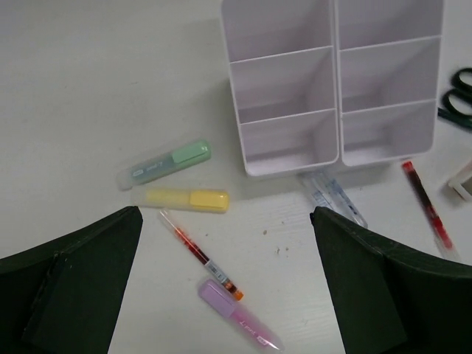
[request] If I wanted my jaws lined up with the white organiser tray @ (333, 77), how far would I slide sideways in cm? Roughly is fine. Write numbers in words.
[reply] Nine centimetres right.
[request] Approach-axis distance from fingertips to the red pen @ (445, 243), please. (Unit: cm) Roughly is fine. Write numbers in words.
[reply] Seven centimetres.
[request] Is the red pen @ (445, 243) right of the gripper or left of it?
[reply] Right.
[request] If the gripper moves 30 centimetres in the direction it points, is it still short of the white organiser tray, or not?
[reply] No.
